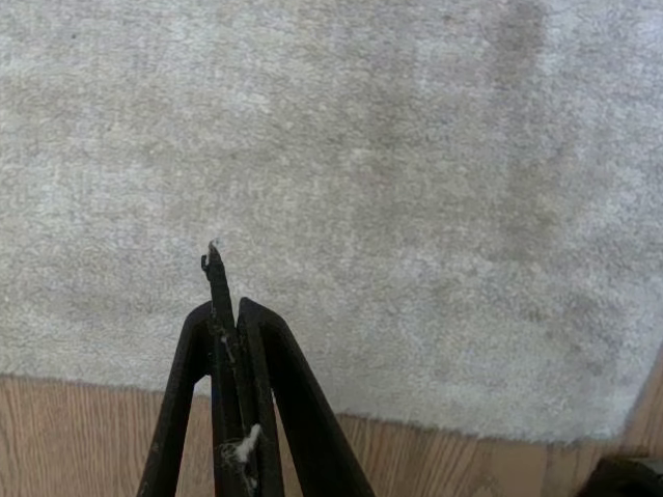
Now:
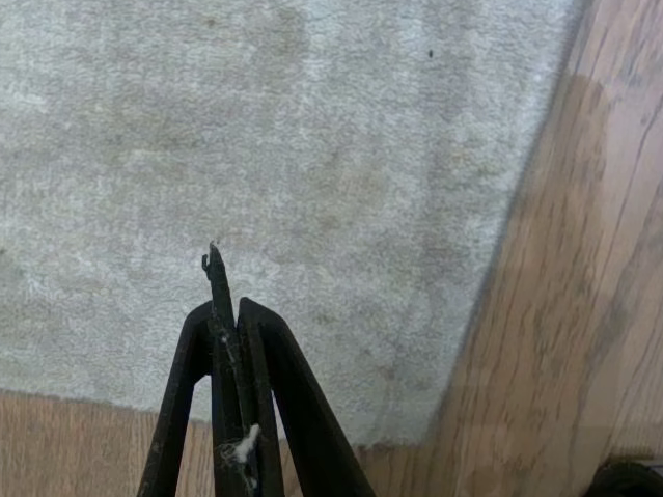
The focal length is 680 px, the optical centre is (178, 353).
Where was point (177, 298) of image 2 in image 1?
[384, 298]
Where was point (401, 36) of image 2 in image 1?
[640, 28]
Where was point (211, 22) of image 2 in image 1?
[446, 17]
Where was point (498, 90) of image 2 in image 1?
out of view
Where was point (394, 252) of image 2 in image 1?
[614, 248]
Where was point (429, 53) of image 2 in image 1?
out of view
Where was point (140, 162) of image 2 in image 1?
[360, 161]
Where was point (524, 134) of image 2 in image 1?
out of view
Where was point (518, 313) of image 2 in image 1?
out of view
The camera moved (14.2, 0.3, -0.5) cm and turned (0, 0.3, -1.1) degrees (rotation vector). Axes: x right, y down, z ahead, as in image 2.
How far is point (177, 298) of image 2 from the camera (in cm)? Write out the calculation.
Match in image 1: (384, 298)
Lens distortion: small
Without the rotation = (384, 298) rotated by (0, -0.3, 1.1) degrees = (381, 302)
Parallax in x = 381 - 177 = 204 px
Pixels from centre = 381 - 178 = 203 px
Depth = (focal length × move right - pixels from centre × move ahead) / parallax = (680 × 14.2 - 203 × (-0.5)) / 204 = (9656 - (-101.5)) / 204 = 9757.5 / 204 = 47.8 cm
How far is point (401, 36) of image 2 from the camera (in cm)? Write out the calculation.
Match in image 1: (640, 28)
Lens distortion: small
Without the rotation = (640, 28) rotated by (0, -0.3, 1.1) degrees = (641, 38)
Parallax in x = 641 - 401 = 240 px
Pixels from centre = 641 - 178 = 463 px
Depth = (focal length × move right - pixels from centre × move ahead) / parallax = (680 × 14.2 - 463 × (-0.5)) / 240 = (9656 - (-231.5)) / 240 = 9887.5 / 240 = 41.2 cm
